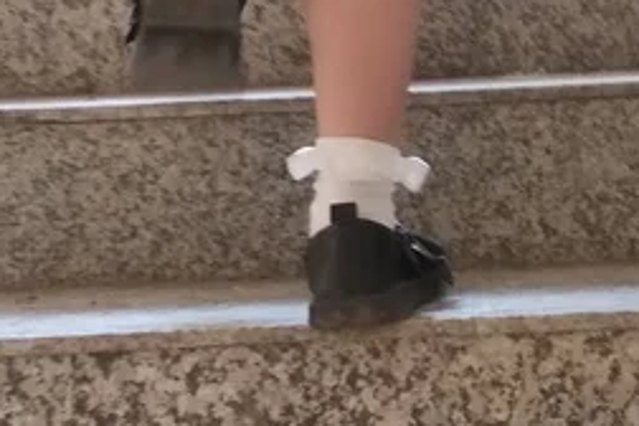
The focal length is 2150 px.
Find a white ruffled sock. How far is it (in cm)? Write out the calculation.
Pixel: (356, 178)
Opposite edges: (290, 173), (427, 178)
Size in pixels = sqrt((427 - 290)**2 + (178 - 173)**2) = 137 px
Physical size ~ 11.0 cm
Depth = focal length * physical size / size in pixels = 2150 * 11.0 / 137 = 172.6 cm
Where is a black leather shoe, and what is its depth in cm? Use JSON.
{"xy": [188, 6], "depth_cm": 168.7}
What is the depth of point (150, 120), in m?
1.95
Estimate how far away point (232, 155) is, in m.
1.95
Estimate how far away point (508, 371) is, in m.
1.73
